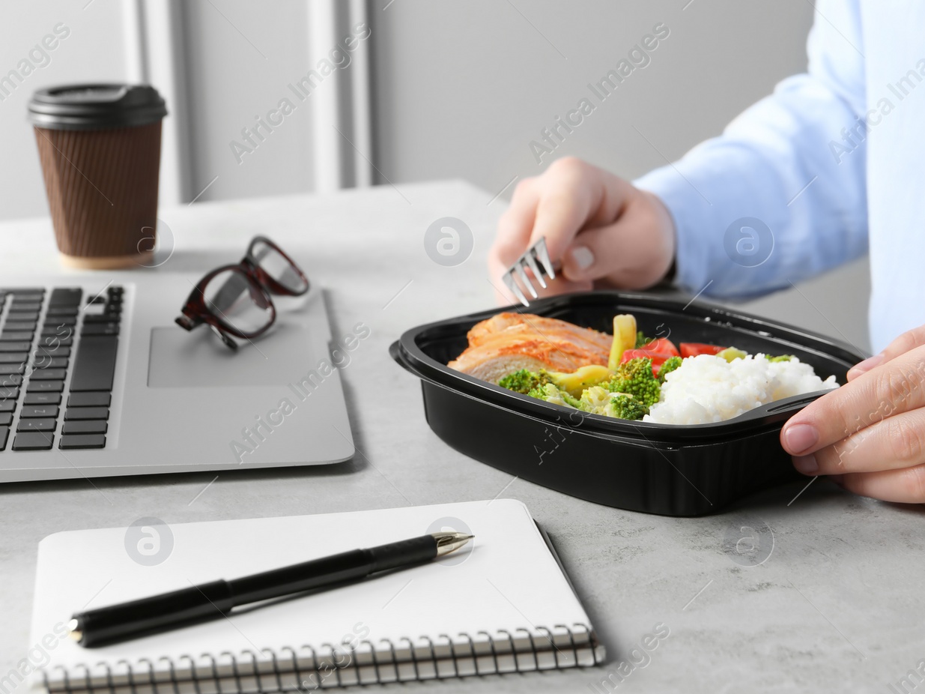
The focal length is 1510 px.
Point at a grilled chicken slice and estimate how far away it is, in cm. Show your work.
Location: (529, 346)
Endpoints: (449, 363), (610, 342)
Size in the image = sqrt((610 - 449)^2 + (363 - 342)^2) = 162 px
True size: about 7.3 cm
Distance = focal length * true size / size in the image = 1510 * 7.3 / 162 = 68.0 cm
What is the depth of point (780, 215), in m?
0.97
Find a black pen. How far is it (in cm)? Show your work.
Location: (255, 588)
Endpoints: (71, 635), (470, 534)
Size in the image = sqrt((470 - 71)^2 + (635 - 534)^2) = 412 px
True size: about 14.4 cm
Distance = focal length * true size / size in the image = 1510 * 14.4 / 412 = 52.8 cm
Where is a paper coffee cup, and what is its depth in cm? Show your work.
Location: (101, 170)
Endpoints: (91, 84), (111, 268)
Size in the image = sqrt((111 - 91)^2 + (268 - 84)^2) = 185 px
True size: about 11.5 cm
Distance = focal length * true size / size in the image = 1510 * 11.5 / 185 = 93.9 cm
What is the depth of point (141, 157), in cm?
94.8
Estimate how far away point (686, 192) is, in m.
0.93
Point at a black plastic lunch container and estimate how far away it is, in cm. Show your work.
Location: (607, 440)
Endpoints: (427, 400), (844, 378)
Size in the image = sqrt((844 - 427)^2 + (400 - 378)^2) = 418 px
True size: about 17.4 cm
Distance = focal length * true size / size in the image = 1510 * 17.4 / 418 = 62.9 cm
